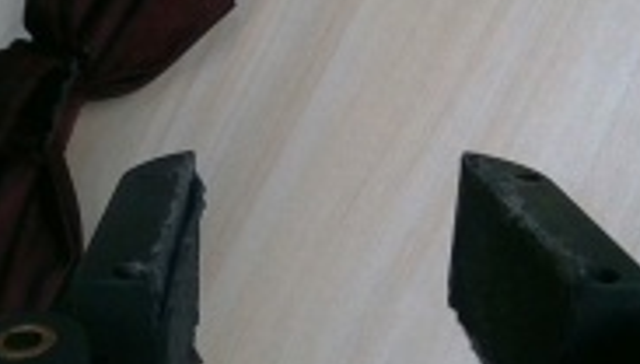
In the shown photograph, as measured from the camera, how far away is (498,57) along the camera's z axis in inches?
9.04

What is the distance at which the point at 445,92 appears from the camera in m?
0.226

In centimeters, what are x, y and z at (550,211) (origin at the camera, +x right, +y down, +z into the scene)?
(2.6, 0.3, 8.7)

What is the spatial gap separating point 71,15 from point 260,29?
5.8 cm

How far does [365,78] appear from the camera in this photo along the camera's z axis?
0.735ft

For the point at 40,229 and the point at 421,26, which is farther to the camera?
the point at 421,26

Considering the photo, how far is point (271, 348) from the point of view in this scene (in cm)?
21.0

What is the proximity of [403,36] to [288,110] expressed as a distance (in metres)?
0.041

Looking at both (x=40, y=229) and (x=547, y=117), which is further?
(x=547, y=117)

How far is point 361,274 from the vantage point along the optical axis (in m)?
0.216

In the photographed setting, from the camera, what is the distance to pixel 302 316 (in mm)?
212

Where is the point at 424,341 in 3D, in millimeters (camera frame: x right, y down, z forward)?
(29, 44, 216)

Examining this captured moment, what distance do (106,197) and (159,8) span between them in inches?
2.17

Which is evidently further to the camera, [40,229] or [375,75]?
[375,75]

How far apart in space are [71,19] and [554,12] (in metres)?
0.141

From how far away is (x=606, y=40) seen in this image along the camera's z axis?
0.235 m

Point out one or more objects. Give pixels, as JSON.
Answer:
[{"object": "dark bow tie", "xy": [29, 145]}]

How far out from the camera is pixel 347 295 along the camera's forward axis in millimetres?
215
